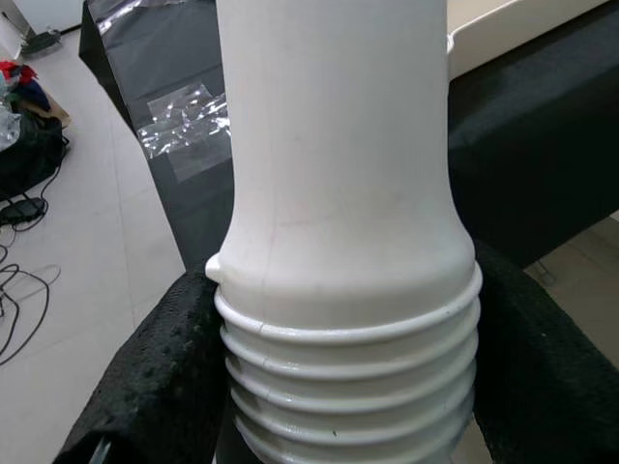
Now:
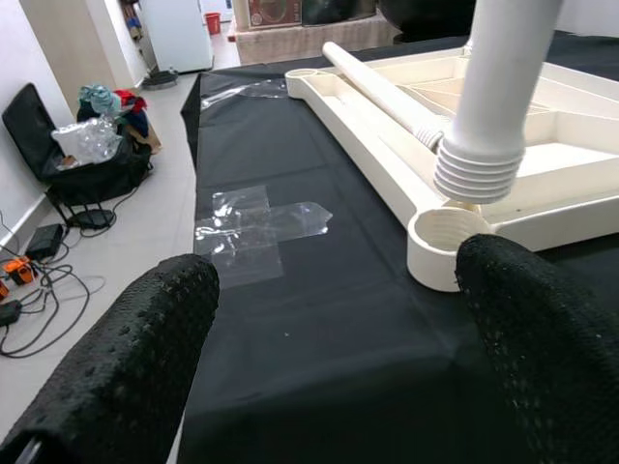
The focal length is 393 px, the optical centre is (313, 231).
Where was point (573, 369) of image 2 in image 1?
on the gripper
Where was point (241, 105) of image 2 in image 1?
[145, 17]
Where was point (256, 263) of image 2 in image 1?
[218, 146]
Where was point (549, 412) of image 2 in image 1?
on the gripper
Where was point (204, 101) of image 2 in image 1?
[102, 25]
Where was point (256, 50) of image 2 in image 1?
out of view
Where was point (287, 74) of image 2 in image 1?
out of view
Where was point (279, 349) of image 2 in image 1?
hidden
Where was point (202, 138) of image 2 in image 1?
[114, 59]
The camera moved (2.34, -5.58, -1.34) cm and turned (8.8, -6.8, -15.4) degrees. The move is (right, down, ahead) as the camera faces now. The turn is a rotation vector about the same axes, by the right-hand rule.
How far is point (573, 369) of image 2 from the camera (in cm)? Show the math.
Same point in image 1: it moves with the camera, so can't triangulate
Depth ≈ 6.3 cm
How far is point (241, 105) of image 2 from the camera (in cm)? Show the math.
Same point in image 1: (145, 17)
Lens distortion: small
Without the rotation = (145, 17) rotated by (-8.8, 6.8, 15.4) degrees = (255, 68)
Shift in y = 68 - 105 = -37 px
Pixels from centre = 68 - 231 = -163 px
Depth = (focal length * move down - pixels from centre * move ahead) / shift = (393 * (-5.58) - (-163) * (-1.34)) / (-37) = (-2192.94 - 218.42) / (-37) = -2411.36 / (-37) = 65.2 cm
